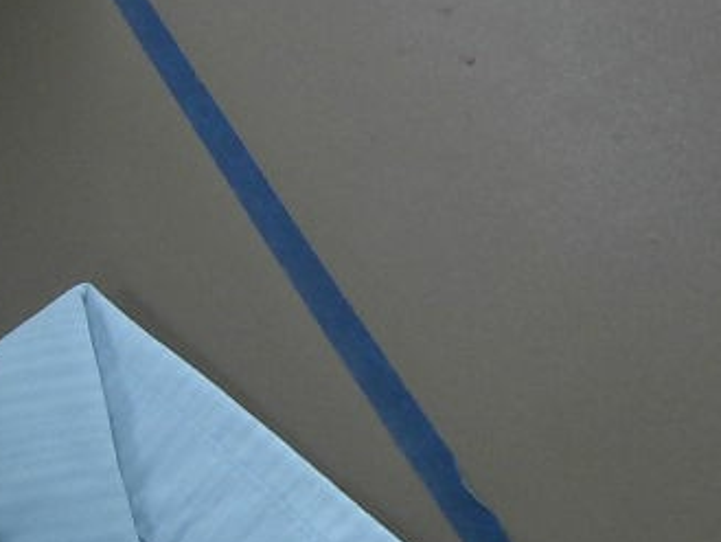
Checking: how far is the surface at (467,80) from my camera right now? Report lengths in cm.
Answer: Around 29.3 centimetres
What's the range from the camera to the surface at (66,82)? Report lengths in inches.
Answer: Around 13.3 inches
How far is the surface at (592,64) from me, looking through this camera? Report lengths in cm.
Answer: Around 28.3 centimetres
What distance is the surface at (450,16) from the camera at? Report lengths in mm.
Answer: Around 303 millimetres
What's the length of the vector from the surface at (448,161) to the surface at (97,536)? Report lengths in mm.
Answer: Around 136 millimetres
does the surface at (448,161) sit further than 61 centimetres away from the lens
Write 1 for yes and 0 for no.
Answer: 0
